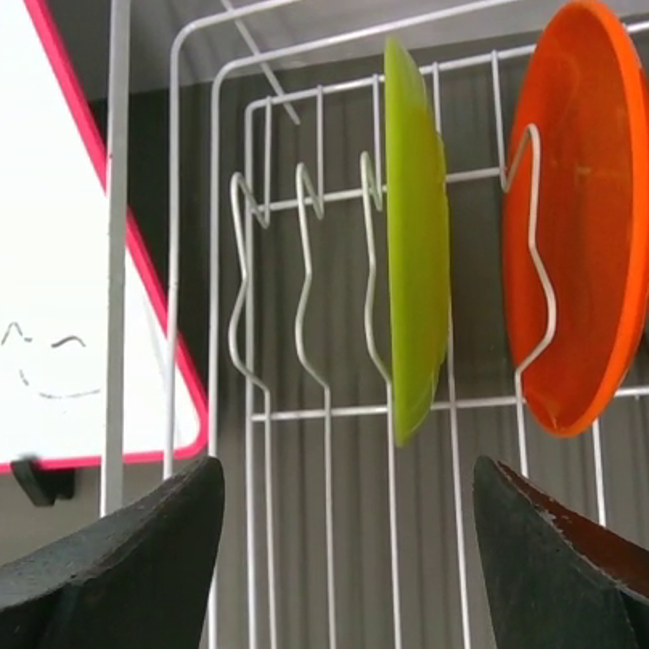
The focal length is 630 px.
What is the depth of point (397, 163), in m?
0.181
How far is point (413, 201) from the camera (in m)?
0.192
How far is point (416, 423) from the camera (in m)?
0.228
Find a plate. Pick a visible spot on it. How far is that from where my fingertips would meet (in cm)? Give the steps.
Where the fingertips would meet: pixel (347, 473), depth ≈ 14.9 cm
Plate: pixel (418, 204), depth ≈ 19.6 cm
Forward = object depth - fingertip depth = 19.6 - 14.9 = 4.7 cm
Right of the fingertips ≈ 2.1 cm
Down from the fingertips ≈ -7.7 cm
Straight-line distance = sqrt(forward^2 + right^2 + down^2) = sqrt(4.7^2 + 2.1^2 + (-7.7)^2) = 9.3 cm
